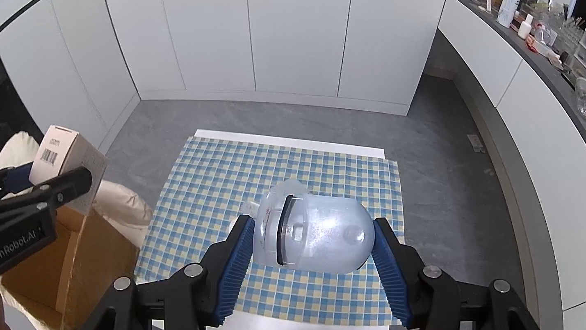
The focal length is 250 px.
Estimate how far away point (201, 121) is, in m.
1.351
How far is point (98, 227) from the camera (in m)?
0.352
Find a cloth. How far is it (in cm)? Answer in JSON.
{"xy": [226, 177], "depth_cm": 59.9}
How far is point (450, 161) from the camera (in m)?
1.245
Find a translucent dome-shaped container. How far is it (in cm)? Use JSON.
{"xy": [320, 234], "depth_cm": 10.5}
